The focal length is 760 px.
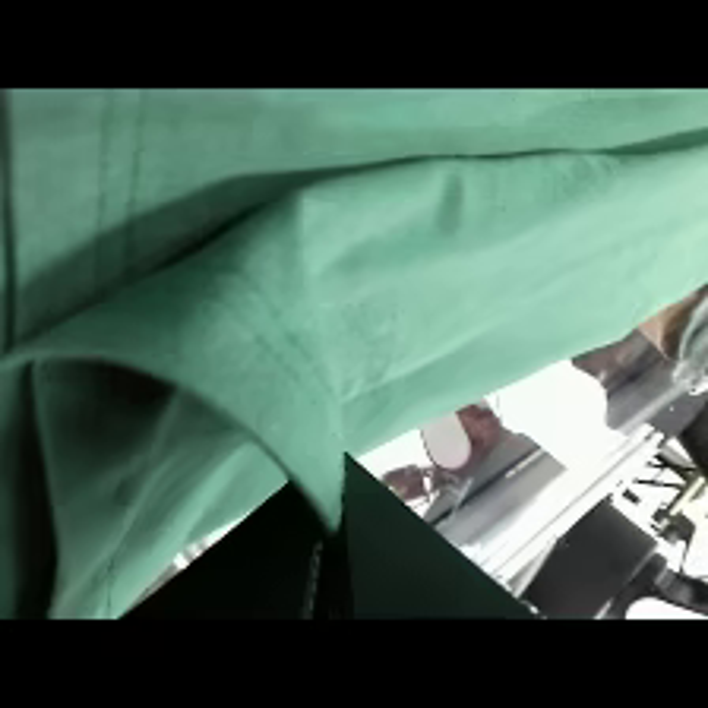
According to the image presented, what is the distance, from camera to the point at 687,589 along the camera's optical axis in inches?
28.51

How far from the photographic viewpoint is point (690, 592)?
0.724 m

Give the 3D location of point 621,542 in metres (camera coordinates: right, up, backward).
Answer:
(0.284, -0.172, -0.739)

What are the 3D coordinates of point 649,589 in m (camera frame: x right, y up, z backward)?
(0.304, -0.213, -0.721)

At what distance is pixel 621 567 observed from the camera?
726mm

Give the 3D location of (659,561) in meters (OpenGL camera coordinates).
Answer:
(0.319, -0.189, -0.736)

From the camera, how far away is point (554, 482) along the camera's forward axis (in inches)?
25.06

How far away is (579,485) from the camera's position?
71.9 centimetres

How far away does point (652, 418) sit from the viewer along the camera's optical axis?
0.799 m

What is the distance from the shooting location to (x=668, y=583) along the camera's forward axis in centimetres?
72.7

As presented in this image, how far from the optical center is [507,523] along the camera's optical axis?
0.598 meters

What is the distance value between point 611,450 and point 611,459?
2.8 cm

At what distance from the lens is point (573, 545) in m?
0.752
